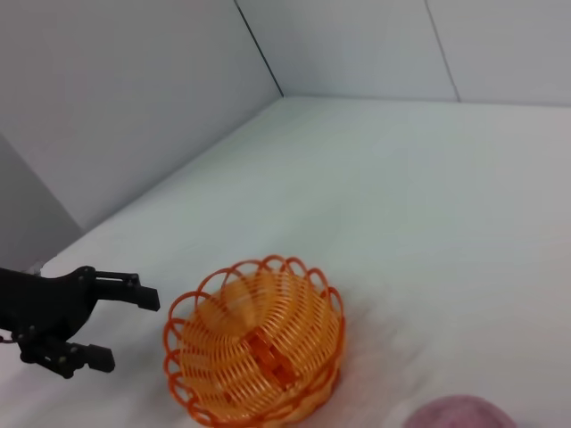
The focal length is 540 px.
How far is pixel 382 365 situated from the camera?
342 mm

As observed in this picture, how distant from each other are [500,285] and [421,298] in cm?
5.2

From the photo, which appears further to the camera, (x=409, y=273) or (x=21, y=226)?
(x=21, y=226)

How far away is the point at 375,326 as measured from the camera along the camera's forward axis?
37.2 cm

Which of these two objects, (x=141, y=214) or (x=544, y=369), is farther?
(x=141, y=214)

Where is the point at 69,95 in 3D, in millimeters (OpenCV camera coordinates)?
(-311, -167, 763)

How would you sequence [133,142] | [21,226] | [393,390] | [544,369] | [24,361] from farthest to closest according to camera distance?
[21,226] → [133,142] → [24,361] → [393,390] → [544,369]

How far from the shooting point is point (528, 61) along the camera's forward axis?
1.615 ft

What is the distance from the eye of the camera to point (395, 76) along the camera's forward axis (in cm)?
64.9

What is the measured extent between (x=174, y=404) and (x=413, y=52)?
436mm

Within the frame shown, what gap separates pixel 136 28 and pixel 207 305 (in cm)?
50.9

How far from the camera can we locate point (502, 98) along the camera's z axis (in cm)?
54.1

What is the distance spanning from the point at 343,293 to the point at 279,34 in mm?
505

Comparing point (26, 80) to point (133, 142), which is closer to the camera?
point (26, 80)

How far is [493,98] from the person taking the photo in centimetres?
55.0

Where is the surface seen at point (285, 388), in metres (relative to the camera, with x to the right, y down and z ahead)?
(-0.004, 0.113, 0.355)

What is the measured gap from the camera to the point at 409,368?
1.085 feet

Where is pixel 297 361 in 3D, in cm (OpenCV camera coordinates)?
(0.4, 10.0, 37.0)

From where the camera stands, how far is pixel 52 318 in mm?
403

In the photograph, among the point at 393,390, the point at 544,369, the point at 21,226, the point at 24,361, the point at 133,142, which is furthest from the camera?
the point at 21,226

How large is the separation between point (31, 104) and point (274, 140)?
1.094ft

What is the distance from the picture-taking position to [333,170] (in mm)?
597

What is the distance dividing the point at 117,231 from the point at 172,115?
0.203 metres
